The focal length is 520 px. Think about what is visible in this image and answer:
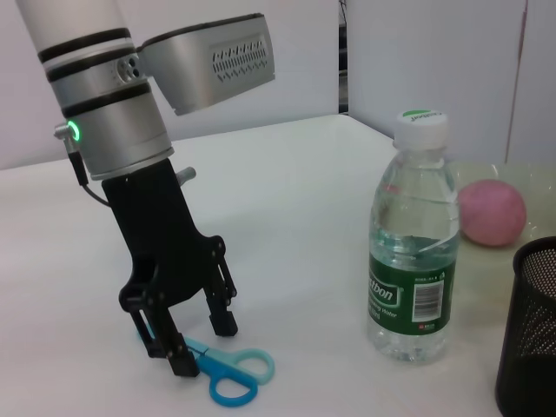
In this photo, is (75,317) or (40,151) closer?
(75,317)

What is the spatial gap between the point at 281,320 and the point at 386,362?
0.094 meters

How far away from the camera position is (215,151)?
80.6cm

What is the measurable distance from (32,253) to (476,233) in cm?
45.1

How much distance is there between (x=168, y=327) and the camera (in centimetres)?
34.7

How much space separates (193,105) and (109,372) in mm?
214

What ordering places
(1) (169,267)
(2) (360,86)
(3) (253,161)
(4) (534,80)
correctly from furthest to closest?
1. (2) (360,86)
2. (3) (253,161)
3. (4) (534,80)
4. (1) (169,267)

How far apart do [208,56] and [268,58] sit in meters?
0.052

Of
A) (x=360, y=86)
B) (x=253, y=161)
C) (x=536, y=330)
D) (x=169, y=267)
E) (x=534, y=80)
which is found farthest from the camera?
(x=360, y=86)

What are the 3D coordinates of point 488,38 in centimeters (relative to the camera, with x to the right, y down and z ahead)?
(23.0, -19.2, 59.7)

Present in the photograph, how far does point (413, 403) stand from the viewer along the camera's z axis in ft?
1.162

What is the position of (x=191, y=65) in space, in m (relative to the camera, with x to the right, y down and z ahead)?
(-0.053, -0.083, 0.306)

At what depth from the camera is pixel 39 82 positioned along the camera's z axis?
79.8 centimetres

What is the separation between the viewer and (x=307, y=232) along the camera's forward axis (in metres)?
0.569

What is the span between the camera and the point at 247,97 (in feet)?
2.947

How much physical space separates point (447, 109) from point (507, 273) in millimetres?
289

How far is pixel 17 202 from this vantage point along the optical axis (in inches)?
26.48

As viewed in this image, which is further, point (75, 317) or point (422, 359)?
point (75, 317)

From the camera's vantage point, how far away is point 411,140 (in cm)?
32.1

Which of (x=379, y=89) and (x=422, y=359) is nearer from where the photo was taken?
(x=422, y=359)

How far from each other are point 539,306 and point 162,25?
700mm

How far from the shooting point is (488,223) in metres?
0.493

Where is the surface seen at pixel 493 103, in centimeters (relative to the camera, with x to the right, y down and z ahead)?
(24.1, -12.2, 61.2)
